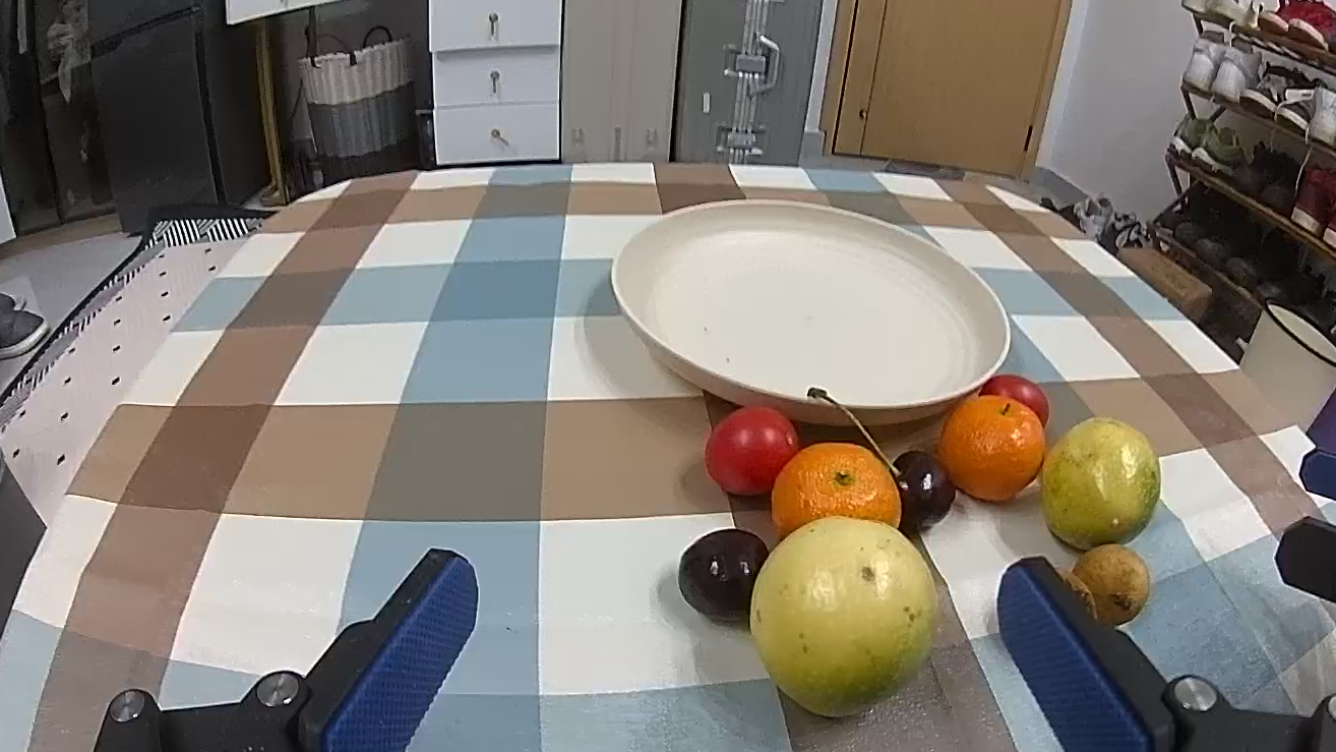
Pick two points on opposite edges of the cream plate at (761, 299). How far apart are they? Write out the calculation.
Physical span ≈ 22.9 cm
Edge pixels: (613, 263), (1003, 358)
Apparent span = sqrt((1003 - 613)^2 + (358 - 263)^2) = 401 px
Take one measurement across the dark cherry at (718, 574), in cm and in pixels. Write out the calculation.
Physical span ≈ 3.1 cm
Edge pixels: (705, 614), (733, 529)
Apparent span = sqrt((733 - 705)^2 + (614 - 529)^2) = 89 px
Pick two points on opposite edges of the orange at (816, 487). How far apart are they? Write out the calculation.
Physical span ≈ 4.5 cm
Edge pixels: (771, 492), (894, 481)
Apparent span = sqrt((894 - 771)^2 + (492 - 481)^2) = 123 px
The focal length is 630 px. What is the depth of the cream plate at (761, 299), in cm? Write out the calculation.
Depth = focal length * physical span / apparent span = 630 * 22.9 / 401 = 36.0 cm
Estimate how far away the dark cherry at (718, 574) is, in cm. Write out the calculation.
Depth = focal length * physical span / apparent span = 630 * 3.1 / 89 = 21.9 cm
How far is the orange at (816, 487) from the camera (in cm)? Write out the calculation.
Depth = focal length * physical span / apparent span = 630 * 4.5 / 123 = 23.0 cm
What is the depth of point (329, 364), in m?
0.31
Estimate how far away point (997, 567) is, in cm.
24.2
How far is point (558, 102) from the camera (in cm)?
179.4
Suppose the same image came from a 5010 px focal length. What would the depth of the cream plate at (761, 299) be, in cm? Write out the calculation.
Depth = focal length * physical span / apparent span = 5010 * 22.9 / 401 = 286.1 cm
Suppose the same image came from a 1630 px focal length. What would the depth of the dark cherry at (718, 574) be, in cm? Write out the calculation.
Depth = focal length * physical span / apparent span = 1630 * 3.1 / 89 = 56.8 cm
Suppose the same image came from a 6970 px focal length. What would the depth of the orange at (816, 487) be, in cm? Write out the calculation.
Depth = focal length * physical span / apparent span = 6970 * 4.5 / 123 = 255.0 cm
